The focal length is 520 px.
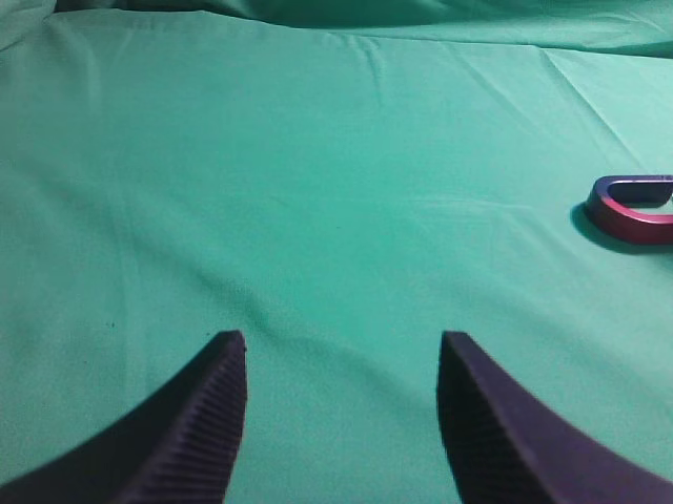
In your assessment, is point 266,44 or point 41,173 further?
point 266,44

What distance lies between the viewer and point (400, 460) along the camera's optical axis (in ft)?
0.693

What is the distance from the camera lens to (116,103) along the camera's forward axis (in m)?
0.418

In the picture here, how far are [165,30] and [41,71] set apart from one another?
0.141m

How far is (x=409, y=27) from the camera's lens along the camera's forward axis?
59.8 centimetres

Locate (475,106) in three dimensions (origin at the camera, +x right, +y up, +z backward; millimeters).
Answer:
(124, 114, -462)

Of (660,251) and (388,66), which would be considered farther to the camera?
(388,66)

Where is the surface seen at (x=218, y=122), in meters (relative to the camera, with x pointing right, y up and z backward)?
(-0.093, 0.089, -0.409)

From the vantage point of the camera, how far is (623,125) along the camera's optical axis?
0.455 m

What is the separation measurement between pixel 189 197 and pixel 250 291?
0.306 feet

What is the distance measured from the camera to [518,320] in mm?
272

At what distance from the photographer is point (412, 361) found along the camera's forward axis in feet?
0.811

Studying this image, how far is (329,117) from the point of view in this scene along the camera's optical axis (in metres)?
0.430

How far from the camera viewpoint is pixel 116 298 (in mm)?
263

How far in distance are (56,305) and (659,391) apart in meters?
0.292

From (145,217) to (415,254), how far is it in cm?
16.4

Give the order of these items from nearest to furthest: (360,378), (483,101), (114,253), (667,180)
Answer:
(360,378), (114,253), (667,180), (483,101)

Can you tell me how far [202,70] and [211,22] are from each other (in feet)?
0.414

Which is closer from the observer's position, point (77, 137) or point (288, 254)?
point (288, 254)

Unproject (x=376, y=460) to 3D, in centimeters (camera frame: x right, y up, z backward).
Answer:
(1.6, -9.1, -21.0)

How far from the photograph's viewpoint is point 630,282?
30.0 cm

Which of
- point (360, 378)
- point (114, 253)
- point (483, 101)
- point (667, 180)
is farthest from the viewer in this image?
point (483, 101)

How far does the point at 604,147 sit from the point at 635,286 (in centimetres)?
16.5
